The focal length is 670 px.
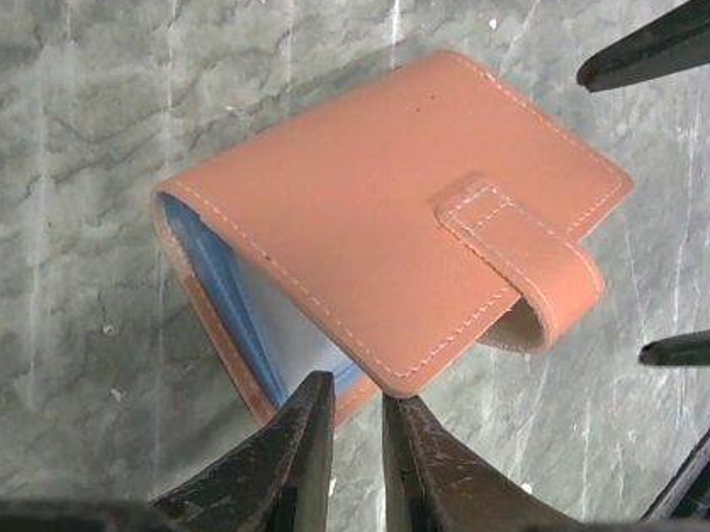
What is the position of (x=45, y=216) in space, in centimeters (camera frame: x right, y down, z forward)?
(-6.6, -1.0, 14.3)

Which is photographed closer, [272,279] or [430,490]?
[430,490]

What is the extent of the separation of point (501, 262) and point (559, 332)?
0.068 feet

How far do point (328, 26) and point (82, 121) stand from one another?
7.9 centimetres

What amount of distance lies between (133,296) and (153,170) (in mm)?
30

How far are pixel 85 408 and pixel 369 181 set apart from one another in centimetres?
8.2

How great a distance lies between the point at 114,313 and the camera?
0.153 m

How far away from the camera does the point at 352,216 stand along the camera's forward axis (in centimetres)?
14.5

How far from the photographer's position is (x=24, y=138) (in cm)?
14.0

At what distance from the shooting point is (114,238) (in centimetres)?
15.3

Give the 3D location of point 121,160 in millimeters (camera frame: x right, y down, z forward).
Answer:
(-53, -24, 154)

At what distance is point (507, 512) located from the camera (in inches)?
3.05

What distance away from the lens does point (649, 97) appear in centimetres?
32.9

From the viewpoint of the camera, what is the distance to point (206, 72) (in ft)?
0.553

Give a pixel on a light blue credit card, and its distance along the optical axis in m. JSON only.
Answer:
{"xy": [272, 323], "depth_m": 0.171}

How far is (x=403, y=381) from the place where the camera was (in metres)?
0.123

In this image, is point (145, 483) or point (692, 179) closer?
point (145, 483)
